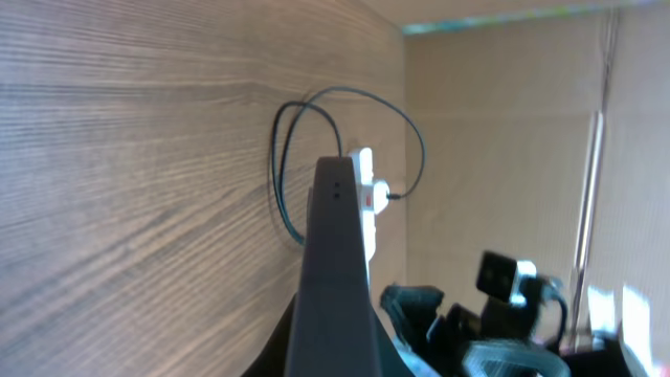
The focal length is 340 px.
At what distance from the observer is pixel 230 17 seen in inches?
12.54

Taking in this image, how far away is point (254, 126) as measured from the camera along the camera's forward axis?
1.177 feet

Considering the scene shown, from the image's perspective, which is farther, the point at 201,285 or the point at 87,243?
the point at 201,285

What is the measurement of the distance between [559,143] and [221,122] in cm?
77.7

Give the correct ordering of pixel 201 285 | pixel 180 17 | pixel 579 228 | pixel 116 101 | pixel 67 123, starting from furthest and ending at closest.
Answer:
pixel 579 228
pixel 201 285
pixel 180 17
pixel 116 101
pixel 67 123

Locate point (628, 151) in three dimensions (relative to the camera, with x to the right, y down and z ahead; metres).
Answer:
(0.635, -0.082, 0.730)

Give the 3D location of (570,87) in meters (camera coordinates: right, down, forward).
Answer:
(0.518, -0.225, 0.746)

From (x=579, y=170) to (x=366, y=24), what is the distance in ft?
1.917

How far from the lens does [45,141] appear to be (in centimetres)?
19.2

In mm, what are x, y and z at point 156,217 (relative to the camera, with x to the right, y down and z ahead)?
(-137, 22, 258)

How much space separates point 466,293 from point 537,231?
257mm

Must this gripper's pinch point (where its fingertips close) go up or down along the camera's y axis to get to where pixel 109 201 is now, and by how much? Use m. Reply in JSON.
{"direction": "up", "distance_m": 0.025}

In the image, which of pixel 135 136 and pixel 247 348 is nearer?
pixel 135 136

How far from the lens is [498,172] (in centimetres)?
84.5

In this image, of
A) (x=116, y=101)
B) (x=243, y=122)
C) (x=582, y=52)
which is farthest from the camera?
(x=582, y=52)

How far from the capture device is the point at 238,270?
34.5cm

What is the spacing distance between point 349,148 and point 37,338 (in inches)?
18.22

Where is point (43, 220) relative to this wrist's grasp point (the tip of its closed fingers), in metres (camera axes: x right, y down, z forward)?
(-0.167, -0.016, 0.098)

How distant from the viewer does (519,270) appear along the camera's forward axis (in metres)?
0.301

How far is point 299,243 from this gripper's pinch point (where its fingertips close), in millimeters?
358

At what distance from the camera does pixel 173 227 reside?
0.272 meters

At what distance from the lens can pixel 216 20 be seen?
0.993ft

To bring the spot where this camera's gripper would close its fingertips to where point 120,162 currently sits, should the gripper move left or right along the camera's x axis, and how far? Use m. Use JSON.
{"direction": "left", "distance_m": 0.147}

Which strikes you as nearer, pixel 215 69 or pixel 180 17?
pixel 180 17

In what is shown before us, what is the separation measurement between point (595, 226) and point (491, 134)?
319 mm

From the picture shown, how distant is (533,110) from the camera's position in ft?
2.573

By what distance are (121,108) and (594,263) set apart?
3.233 feet
